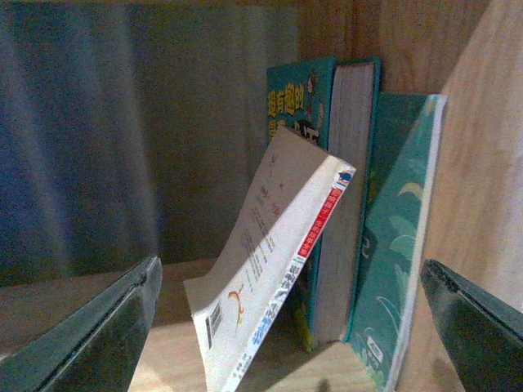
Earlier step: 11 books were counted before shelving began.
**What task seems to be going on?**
The gripper seems to be handling or arranging books on a shelf.

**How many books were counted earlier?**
11 books were counted earlier.

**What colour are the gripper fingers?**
The gripper fingers are black.

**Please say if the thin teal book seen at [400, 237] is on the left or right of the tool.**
right

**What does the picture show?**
Several books stand or lean at one end of a wooden shelf, with dark gripper fingers at the photo's edges.

